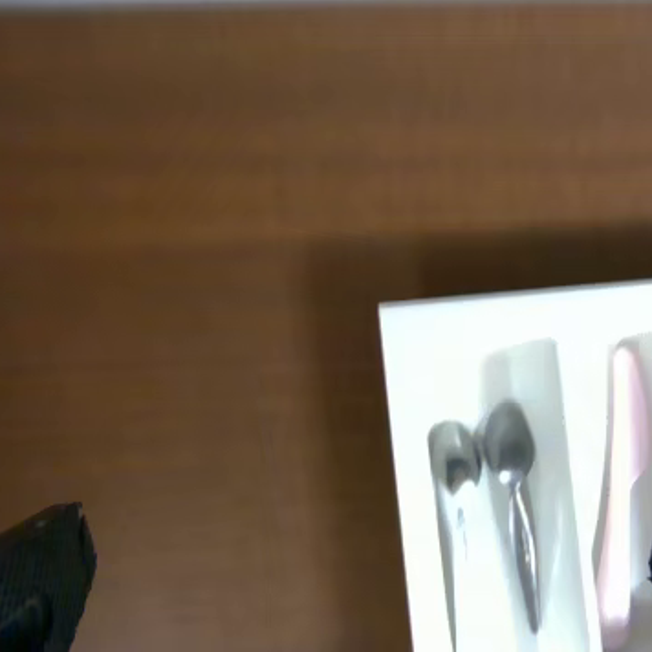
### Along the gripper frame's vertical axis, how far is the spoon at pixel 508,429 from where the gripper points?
Down 14 cm.

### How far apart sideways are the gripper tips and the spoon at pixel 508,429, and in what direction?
Right 8 cm.

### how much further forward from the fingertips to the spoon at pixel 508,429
About 22 cm.

